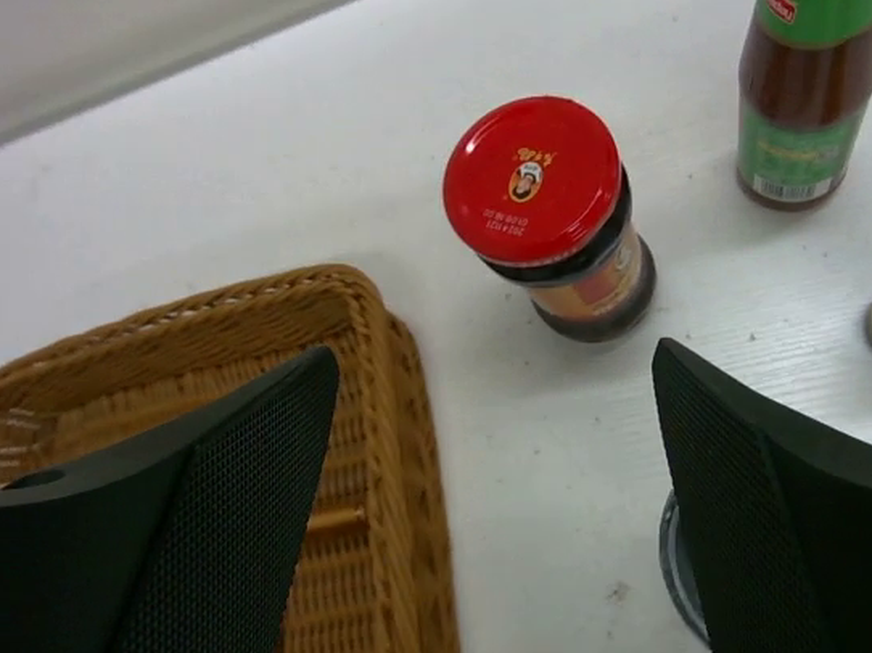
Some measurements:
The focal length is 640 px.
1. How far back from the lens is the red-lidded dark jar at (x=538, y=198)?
approx. 22.2 centimetres
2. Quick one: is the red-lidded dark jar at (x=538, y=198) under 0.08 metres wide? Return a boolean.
true
